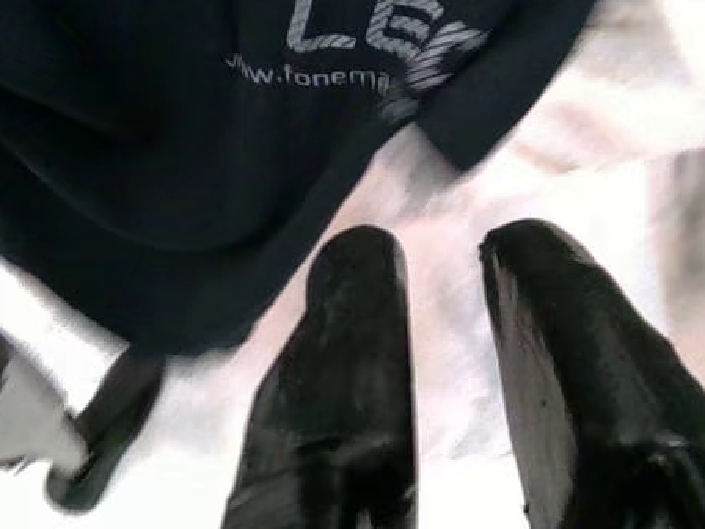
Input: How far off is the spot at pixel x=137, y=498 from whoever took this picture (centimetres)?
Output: Looks like 75.1 centimetres.
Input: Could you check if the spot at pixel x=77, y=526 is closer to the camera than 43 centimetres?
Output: no
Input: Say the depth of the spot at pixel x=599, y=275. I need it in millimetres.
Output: The spot at pixel x=599, y=275 sits about 78 millimetres away.
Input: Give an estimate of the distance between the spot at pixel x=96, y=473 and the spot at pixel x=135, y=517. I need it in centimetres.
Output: Roughly 6.8 centimetres in a straight line.
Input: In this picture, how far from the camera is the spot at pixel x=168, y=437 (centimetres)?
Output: 77.0 centimetres from the camera.
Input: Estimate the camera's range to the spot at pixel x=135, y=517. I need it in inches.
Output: 29.3 inches or so.
